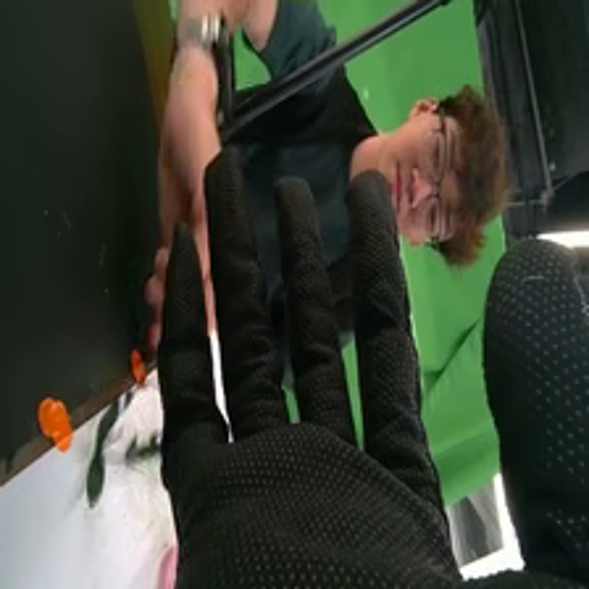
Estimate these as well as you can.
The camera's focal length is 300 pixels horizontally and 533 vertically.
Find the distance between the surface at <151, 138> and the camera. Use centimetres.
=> Around 35.0 centimetres.
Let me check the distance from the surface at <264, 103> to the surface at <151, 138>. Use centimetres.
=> Roughly 22.9 centimetres in a straight line.
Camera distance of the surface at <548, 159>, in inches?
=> Depth: 95.3 inches.
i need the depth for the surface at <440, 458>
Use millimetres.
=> 1359 millimetres.
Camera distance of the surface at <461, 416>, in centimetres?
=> That's 134.2 centimetres.
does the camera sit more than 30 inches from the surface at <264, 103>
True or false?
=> False.
